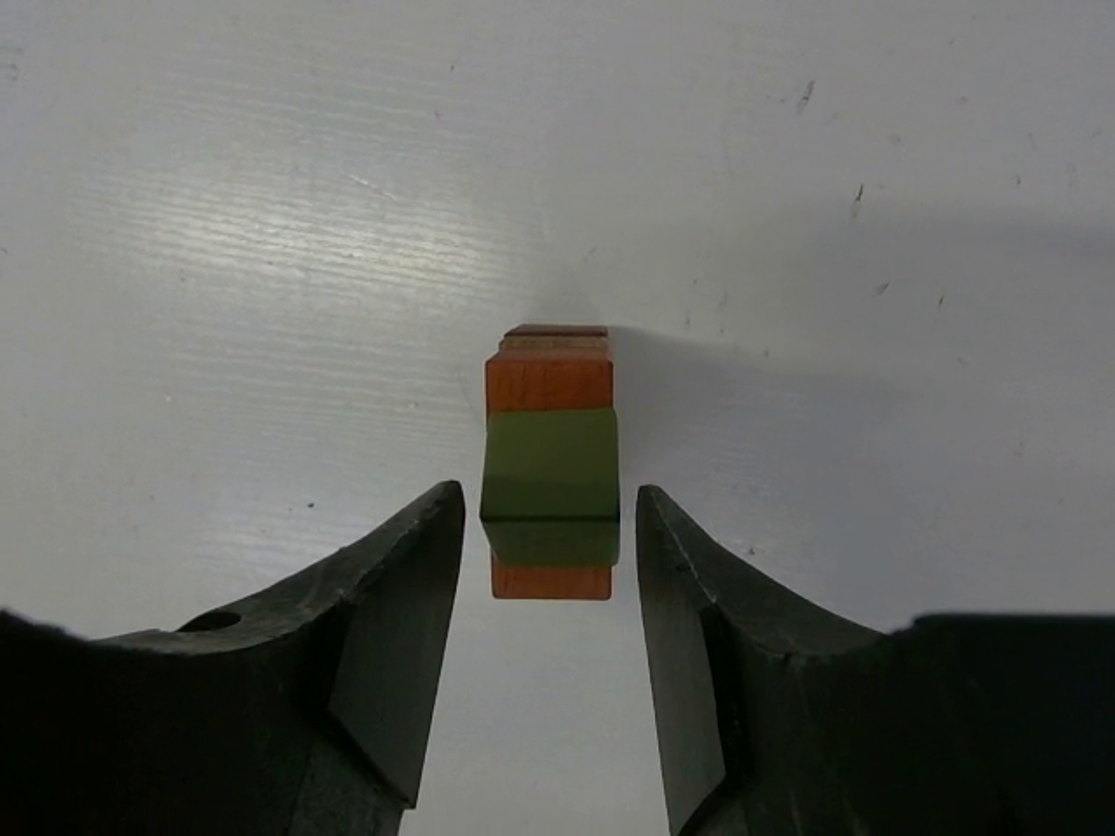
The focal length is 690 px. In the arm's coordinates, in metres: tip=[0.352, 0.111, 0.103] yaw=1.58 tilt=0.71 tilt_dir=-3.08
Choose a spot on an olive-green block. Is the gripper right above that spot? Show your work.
Olive-green block: pixel (551, 462)
Spot straight below the gripper: (546, 500)
Error right in the picture ≈ 0.001 m
Error up in the picture ≈ 0.008 m
Picture right, in the arm's axes = (cos(yaw), sin(yaw)) = (cos(1.58), sin(1.58)) = (-0.009, 1.000)
Picture up, in the arm's axes = (-sin(yaw), cos(yaw)) = (-1.000, -0.009)
Move = error right × picture right + error up × picture up = 0.001 × (-0.009, 1.000) + 0.008 × (-1.000, -0.009) = (-0.008, 0.001) m
Goal = tip + move = (0.352, 0.111) + (-0.008, 0.001) = (0.344, 0.112) m
Distance to move = √((-0.008)² + 0.001²) = 0.008 m
Lined up (within 0.02 m)? 0.008 < 0.02, so yes
